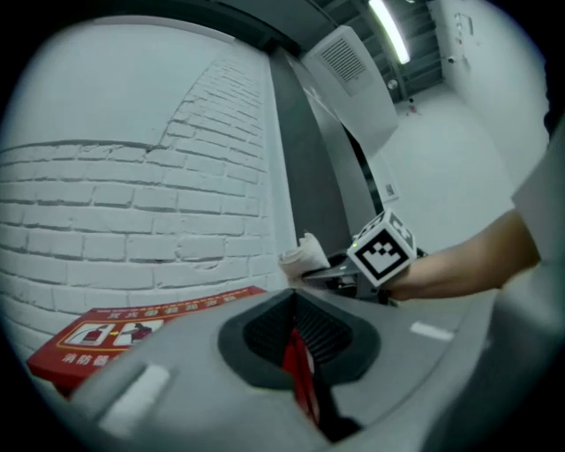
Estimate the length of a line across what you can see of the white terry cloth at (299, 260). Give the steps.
Actual span ≈ 8.5 cm
Edges: (282, 270), (321, 248)
Apparent span = √((321 − 282)² + (270 − 248)²) = 45 px
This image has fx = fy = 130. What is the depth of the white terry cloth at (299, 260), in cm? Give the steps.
Depth = focal length × actual span / apparent span = 130 × 8.5 / 45 = 24.6 cm
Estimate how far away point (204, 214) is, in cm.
32.4
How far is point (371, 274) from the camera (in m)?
0.141
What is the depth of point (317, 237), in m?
0.396
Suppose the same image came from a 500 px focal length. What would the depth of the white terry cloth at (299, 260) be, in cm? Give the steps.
Depth = focal length × actual span / apparent span = 500 × 8.5 / 45 = 94.4 cm
